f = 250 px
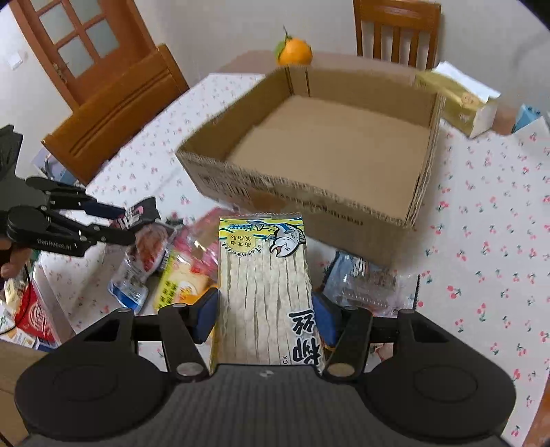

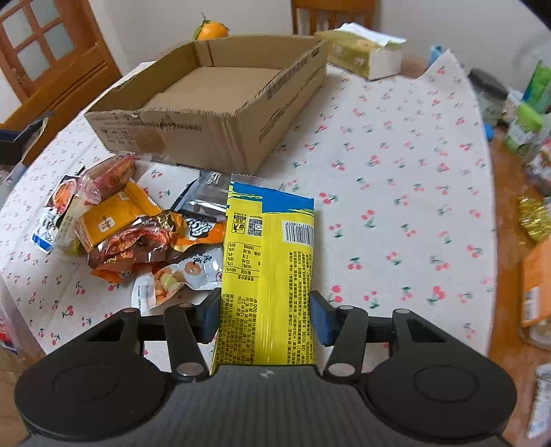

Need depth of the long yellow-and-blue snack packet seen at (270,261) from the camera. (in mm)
145 mm

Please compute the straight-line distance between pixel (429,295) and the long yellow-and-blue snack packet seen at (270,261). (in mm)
133 mm

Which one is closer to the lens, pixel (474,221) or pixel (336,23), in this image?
pixel (474,221)

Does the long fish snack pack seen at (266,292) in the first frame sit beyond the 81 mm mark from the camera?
yes

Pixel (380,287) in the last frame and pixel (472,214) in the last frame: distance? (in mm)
136 mm

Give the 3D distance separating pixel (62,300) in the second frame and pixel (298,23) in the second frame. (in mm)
1317 mm

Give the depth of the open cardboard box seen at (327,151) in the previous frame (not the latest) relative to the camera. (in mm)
307 mm

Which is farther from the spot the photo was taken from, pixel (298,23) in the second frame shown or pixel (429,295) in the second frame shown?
pixel (298,23) in the second frame shown

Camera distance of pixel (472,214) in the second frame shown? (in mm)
196 mm

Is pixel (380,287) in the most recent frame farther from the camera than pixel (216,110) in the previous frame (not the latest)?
no

